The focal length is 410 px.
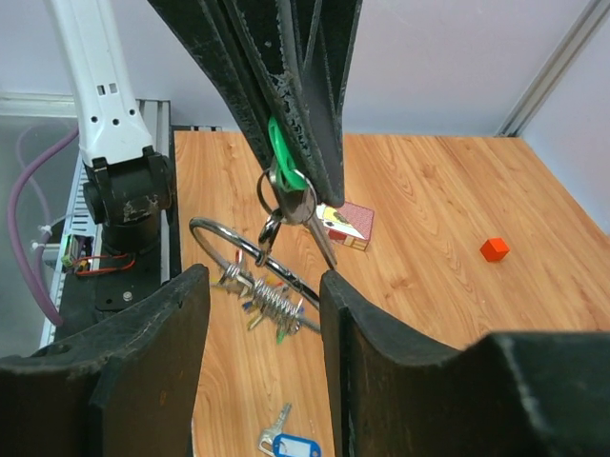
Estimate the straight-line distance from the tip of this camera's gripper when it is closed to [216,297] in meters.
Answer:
0.352

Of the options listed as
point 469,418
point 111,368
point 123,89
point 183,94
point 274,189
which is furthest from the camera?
point 183,94

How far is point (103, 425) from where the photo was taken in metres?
0.059

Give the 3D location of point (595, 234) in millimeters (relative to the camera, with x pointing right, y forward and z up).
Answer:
(492, 721, -10)

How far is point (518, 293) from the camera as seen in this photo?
593 mm

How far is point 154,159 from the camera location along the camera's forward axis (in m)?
0.396

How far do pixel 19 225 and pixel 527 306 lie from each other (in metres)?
0.679

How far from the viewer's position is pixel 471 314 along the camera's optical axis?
1.807 feet

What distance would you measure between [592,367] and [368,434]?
48 mm

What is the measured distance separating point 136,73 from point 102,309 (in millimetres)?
420

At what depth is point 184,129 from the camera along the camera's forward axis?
2.325 feet

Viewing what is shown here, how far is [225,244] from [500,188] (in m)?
0.509

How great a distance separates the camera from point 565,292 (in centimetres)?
61.6

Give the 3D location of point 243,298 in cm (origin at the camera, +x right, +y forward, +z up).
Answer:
(-7.4, 48.3, -8.3)

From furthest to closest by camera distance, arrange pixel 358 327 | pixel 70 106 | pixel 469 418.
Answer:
1. pixel 70 106
2. pixel 358 327
3. pixel 469 418

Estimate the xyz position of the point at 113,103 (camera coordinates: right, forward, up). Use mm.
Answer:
(-174, 360, 114)

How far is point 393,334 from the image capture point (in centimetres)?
8.6

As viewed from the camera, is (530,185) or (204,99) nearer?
(204,99)

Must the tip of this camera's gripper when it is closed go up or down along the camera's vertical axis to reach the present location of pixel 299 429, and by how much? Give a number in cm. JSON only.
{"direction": "down", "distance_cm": 18.4}

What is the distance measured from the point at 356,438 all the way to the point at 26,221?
21.50 inches

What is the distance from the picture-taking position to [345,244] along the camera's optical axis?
0.578 m

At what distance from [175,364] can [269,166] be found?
0.185 feet

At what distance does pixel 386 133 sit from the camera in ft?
2.824

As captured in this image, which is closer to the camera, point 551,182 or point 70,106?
point 70,106

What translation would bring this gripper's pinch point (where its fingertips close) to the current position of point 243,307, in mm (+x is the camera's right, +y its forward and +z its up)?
(-58, 331, -76)

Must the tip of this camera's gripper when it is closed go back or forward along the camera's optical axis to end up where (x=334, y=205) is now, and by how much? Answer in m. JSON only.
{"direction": "back", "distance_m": 0.030}

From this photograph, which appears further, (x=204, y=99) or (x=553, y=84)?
(x=553, y=84)
